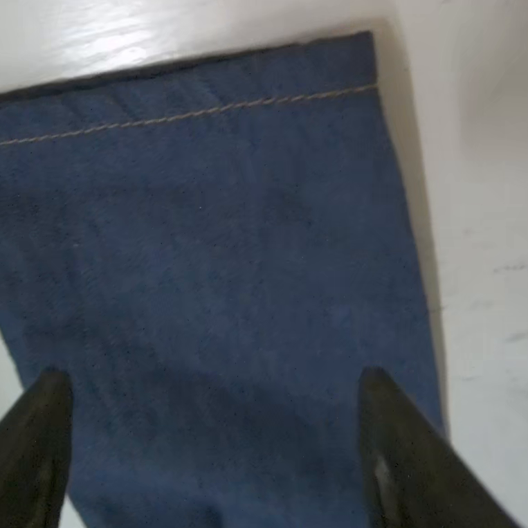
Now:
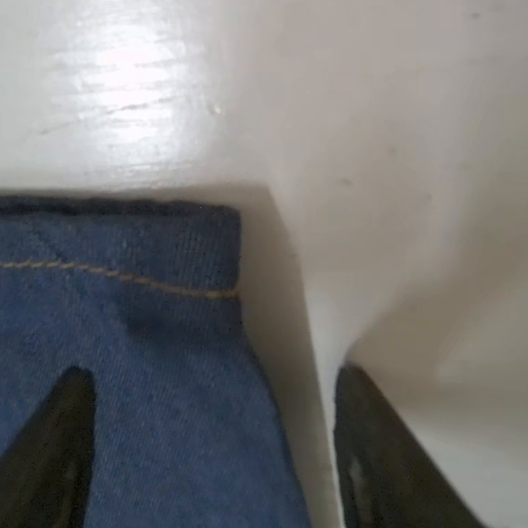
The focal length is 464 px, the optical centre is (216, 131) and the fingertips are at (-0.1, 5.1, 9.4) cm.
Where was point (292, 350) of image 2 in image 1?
[409, 143]
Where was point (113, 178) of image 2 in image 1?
[257, 33]
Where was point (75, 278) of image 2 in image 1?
[232, 117]
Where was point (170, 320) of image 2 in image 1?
[316, 134]
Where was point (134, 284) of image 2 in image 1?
[290, 103]
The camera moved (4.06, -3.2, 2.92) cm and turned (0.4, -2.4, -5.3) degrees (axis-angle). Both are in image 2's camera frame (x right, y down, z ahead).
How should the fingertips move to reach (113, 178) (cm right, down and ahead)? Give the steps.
Same point in image 1: (257, 33)
Lens distortion: small
With the camera's turn undone = (257, 33) rotated by (-0.4, 2.4, 5.3) degrees = (285, 41)
Disparity in x = 285 - 113 = 172 px
Pixels from centre = 285 - 216 = 69 px
Depth = (focal length · move right - pixels from centre · move ahead) / disparity = (464 · 4.06 - 69 · 2.92) / 172 = (1883.84 - 201.48) / 172 = 1682.36 / 172 = 9.8 cm
Right of the camera = (x - centre x) · depth / focal length = (113 - 216) · 9.8 / 464 = -2.2 cm
Down from the camera = (y - centre y) · depth / focal length = (178 - 131) · 9.8 / 464 = 1.0 cm
From the fingertips = (right, down, depth) - fingertips = (-2.2, 1.0, 9.8) - (-0.1, 5.1, 9.4) = (-2.1, -4.1, 0.4) cm
Between the fingers? no
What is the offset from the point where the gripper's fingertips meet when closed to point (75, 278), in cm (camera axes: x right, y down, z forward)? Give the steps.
Same point in image 1: (232, 117)
Lens distortion: small
With the camera's turn undone = (232, 117) rotated by (-0.4, 2.4, 5.3) degrees = (253, 123)
Disparity in x = 253 - 75 = 178 px
Pixels from centre = 253 - 216 = 37 px
Depth = (focal length · move right - pixels from centre · move ahead) / disparity = (464 · 4.06 - 37 · 2.92) / 178 = (1883.84 - 108.04) / 178 = 1775.8 / 178 = 10.0 cm
Right of the camera ≈ -3.0 cm
Down from the camera ≈ 2.9 cm
From the fingertips = (right, down, depth) - fingertips = (-3.0, 2.9, 10.0) - (-0.1, 5.1, 9.4) = (-2.9, -2.2, 0.6) cm
Between the fingers? maybe
